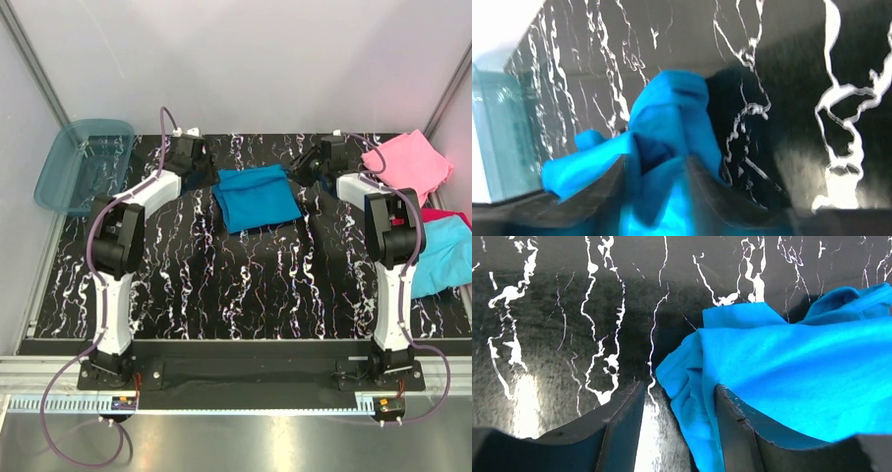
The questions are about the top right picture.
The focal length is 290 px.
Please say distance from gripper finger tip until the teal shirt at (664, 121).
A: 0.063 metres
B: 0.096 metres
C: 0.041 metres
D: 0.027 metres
D: 0.027 metres
